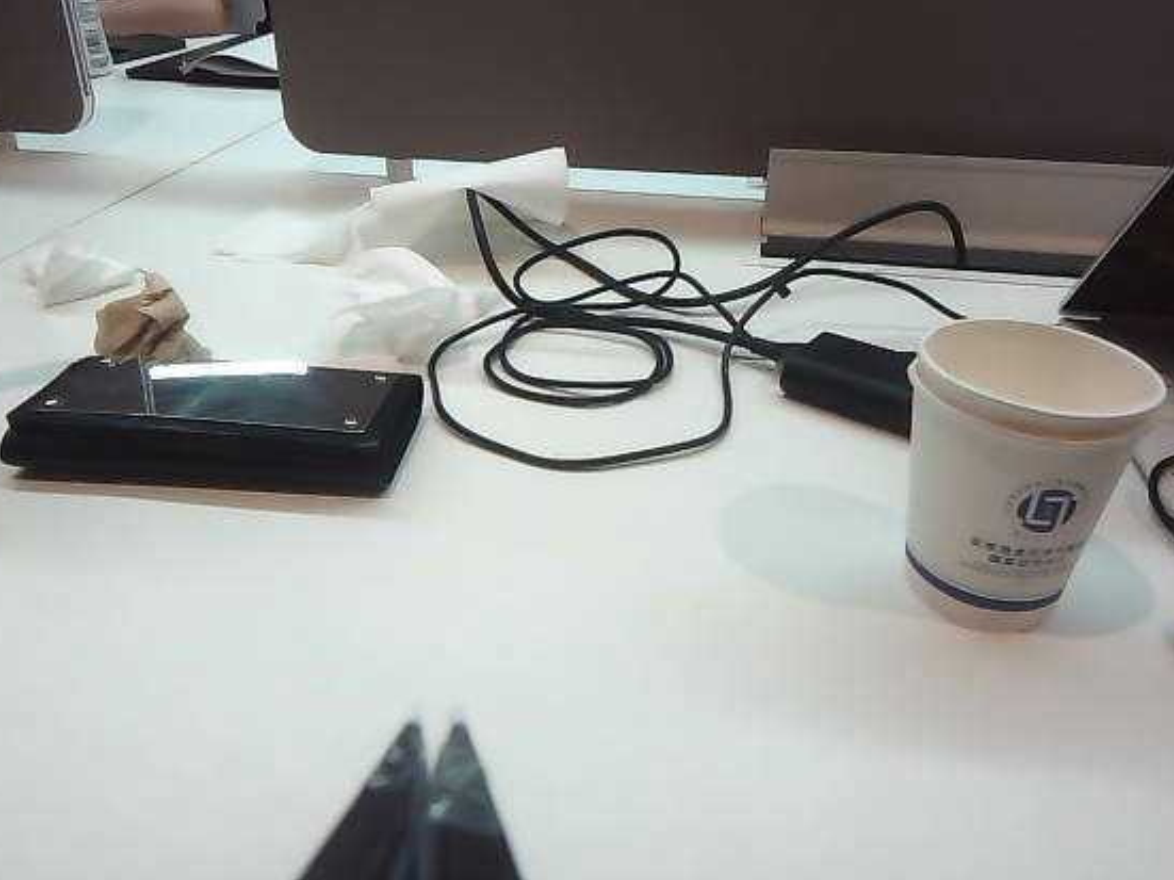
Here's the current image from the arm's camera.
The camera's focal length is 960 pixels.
Quick question, how long is the black wallet-like case?
Options: 27.0 centimetres | 18.0 centimetres | 40.6 centimetres | 12.0 centimetres
Answer: 18.0 centimetres
How far from the black wallet-like case seen at (x=218, y=422) is the power brick seen at (x=853, y=378)?
Options: 30.4 centimetres | 19.4 centimetres | 12.4 centimetres
Answer: 30.4 centimetres
